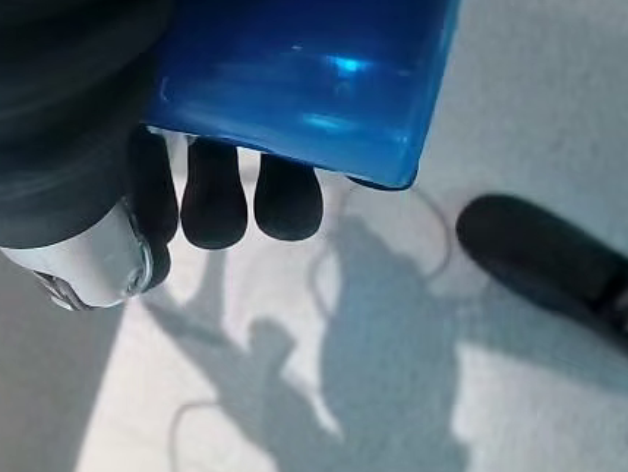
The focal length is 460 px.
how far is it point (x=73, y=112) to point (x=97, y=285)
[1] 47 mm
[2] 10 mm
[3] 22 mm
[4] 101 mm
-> 1
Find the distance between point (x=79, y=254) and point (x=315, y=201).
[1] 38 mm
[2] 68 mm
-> 2
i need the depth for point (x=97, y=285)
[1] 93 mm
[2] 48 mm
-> 1
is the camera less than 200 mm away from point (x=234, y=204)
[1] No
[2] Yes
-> 2
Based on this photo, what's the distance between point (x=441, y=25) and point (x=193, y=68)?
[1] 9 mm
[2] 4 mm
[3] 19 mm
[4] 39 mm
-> 4
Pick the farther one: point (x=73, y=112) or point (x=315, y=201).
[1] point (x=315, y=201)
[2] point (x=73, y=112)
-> 1
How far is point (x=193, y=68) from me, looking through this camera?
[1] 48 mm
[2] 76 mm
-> 2
